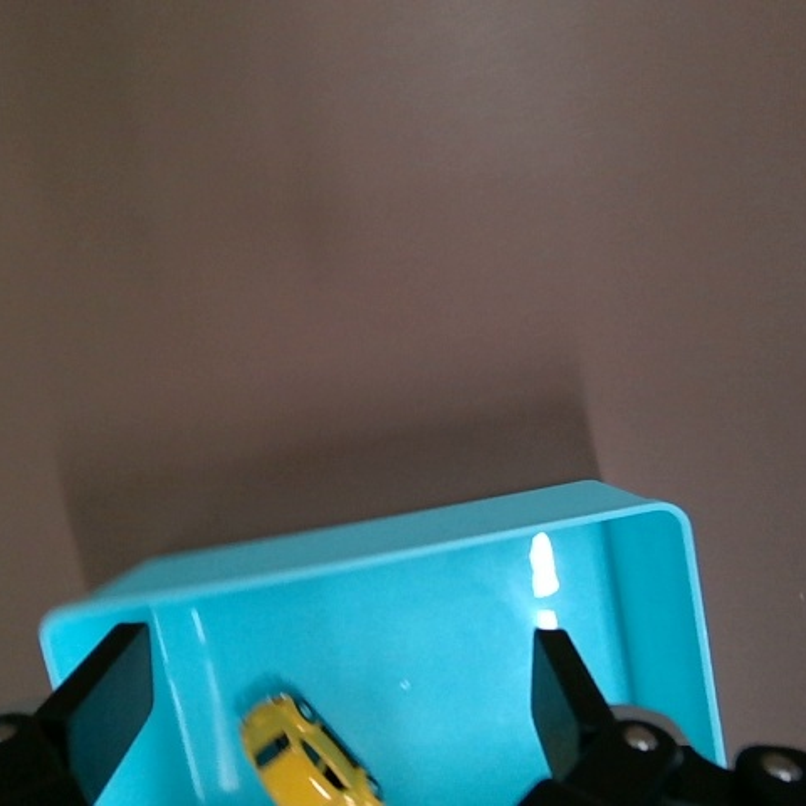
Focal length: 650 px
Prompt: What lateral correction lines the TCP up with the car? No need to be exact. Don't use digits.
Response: four centimetres to the left

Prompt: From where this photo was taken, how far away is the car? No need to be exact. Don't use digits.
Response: thirty-nine centimetres

